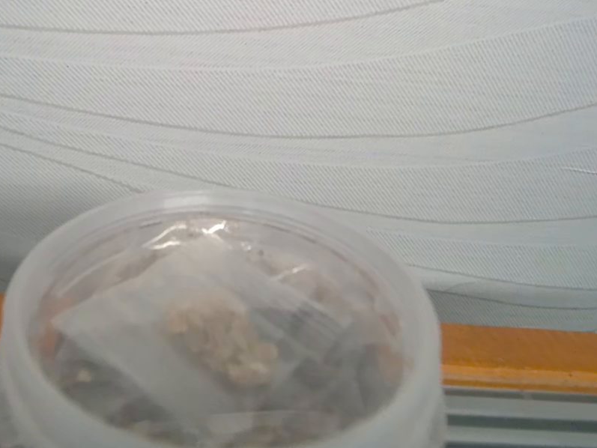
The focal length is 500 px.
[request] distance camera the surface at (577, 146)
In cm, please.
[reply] 42.3 centimeters
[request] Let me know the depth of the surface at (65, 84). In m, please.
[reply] 0.310 meters
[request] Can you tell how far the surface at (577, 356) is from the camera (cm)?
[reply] 19.1 centimeters
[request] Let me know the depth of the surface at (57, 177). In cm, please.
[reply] 34.4 centimeters
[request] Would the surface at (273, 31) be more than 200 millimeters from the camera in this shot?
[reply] Yes
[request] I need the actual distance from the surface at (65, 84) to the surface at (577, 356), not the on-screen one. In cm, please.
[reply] 30.1 centimeters
